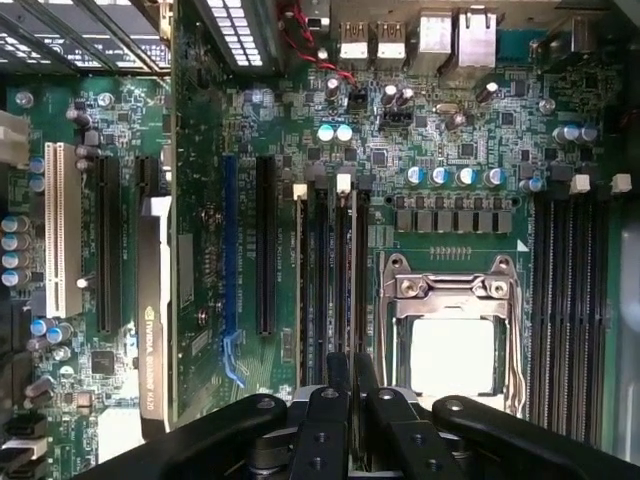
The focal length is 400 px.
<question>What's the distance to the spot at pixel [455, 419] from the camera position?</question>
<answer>around 3.8 inches</answer>
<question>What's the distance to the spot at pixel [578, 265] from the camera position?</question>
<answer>around 7.9 inches</answer>
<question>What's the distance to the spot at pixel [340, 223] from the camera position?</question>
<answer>around 7.8 inches</answer>
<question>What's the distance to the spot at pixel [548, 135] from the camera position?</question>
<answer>around 8.0 inches</answer>
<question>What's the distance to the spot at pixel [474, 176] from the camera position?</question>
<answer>around 7.7 inches</answer>
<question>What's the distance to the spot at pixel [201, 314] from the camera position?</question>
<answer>around 6.3 inches</answer>
